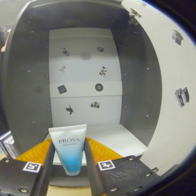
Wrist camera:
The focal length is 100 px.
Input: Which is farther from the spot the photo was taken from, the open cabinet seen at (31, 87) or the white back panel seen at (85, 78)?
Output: white back panel
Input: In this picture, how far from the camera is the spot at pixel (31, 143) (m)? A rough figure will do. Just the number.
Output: 0.19
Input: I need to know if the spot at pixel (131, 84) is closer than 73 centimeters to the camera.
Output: yes
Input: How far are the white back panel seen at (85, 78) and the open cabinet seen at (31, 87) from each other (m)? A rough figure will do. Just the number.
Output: 0.26
